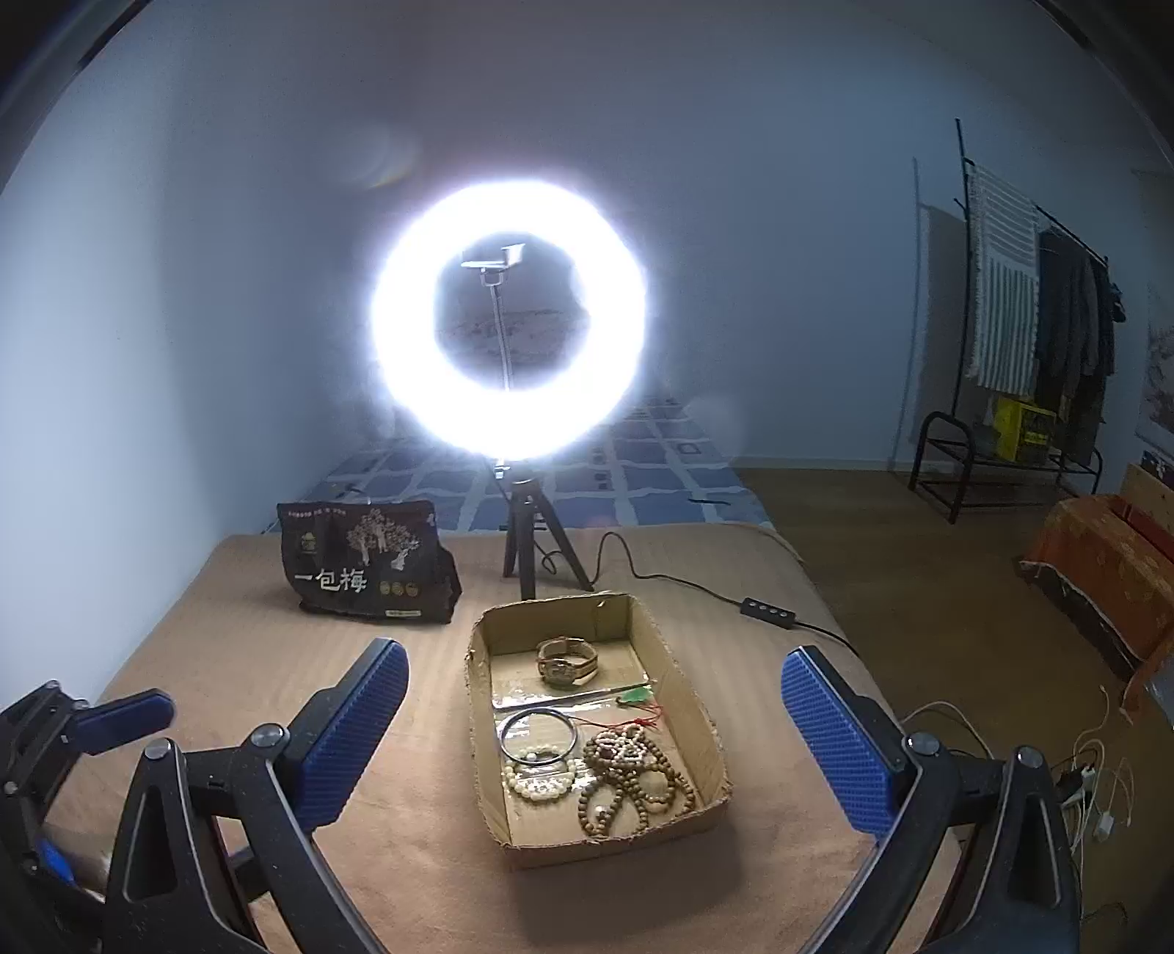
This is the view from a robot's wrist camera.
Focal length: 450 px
Would a ruler show the brown-strapped watch at (567, 659) as wider than 90 mm?
No
Need the farther of the black snack bag at (367, 566) and the shallow cardboard box at (672, 674) from the camera.
The black snack bag.
If you stretched a string from the shallow cardboard box at (672, 674) straight to the small tripod at (526, 539), how long would it be?
I get 222 mm.
